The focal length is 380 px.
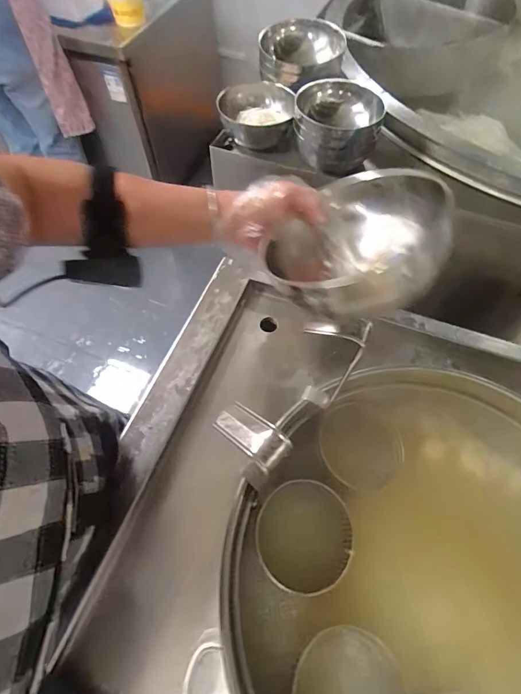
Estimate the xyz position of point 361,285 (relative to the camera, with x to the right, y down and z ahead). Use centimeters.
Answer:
(7.3, -4.6, 27.1)

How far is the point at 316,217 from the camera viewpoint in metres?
0.355

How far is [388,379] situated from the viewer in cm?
59.1

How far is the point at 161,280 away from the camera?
1.606 metres

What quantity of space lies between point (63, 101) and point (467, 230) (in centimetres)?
121.1

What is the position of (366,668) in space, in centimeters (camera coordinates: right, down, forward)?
(12.8, 37.7, 49.6)

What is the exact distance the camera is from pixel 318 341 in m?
0.623

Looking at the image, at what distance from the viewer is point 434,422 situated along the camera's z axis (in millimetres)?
624

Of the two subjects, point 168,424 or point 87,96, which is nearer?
point 168,424

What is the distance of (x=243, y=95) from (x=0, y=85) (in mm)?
820

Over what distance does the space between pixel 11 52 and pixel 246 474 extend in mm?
1226

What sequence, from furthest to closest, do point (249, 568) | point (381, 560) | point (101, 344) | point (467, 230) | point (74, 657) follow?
point (101, 344)
point (467, 230)
point (381, 560)
point (249, 568)
point (74, 657)

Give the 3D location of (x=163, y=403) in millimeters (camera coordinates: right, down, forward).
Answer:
(-134, 75, 554)

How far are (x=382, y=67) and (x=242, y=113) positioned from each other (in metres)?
0.382

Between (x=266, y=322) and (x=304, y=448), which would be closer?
(x=304, y=448)

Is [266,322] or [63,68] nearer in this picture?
[266,322]

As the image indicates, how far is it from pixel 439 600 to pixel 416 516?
10.8 centimetres

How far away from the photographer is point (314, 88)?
25.22 inches

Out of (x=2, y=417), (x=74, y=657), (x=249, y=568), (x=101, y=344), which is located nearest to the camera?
(x=2, y=417)

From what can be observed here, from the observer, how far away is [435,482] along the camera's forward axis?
2.114 feet

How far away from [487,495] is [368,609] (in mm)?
247

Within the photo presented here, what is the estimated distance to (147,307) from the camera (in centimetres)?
163.7

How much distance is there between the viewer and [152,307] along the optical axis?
1.637 m
